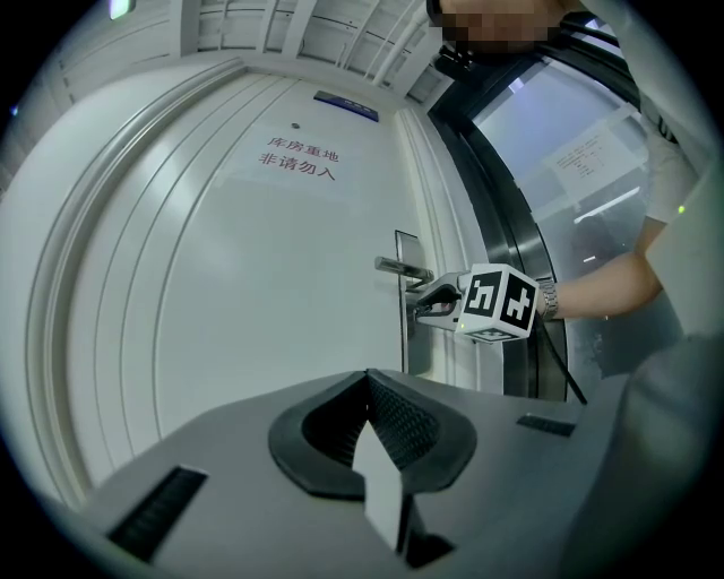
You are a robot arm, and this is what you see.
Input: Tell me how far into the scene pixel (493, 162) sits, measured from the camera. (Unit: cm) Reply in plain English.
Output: Roughly 57.8 cm from the viewpoint.
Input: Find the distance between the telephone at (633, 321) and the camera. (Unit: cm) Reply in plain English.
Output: This photo doesn't show any telephone.
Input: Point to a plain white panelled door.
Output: (282, 283)
